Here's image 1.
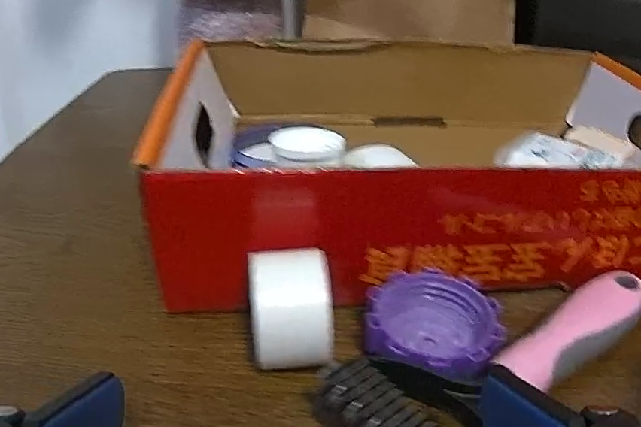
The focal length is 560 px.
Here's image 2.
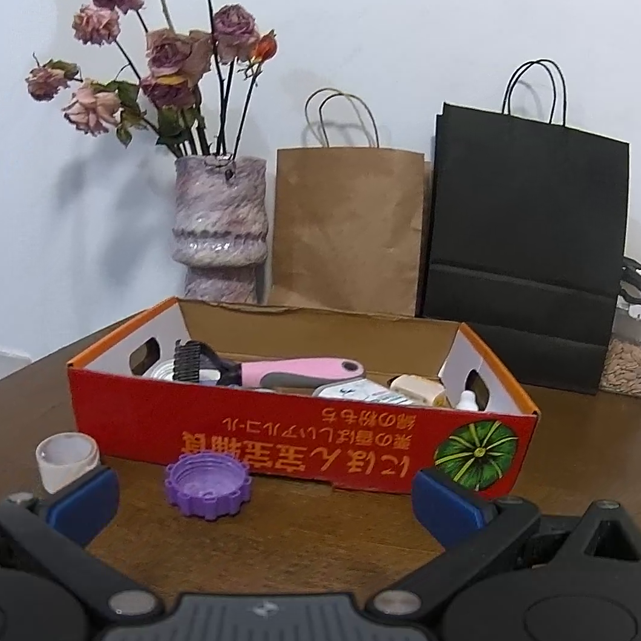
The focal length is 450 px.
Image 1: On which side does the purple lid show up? right
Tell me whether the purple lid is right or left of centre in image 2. left
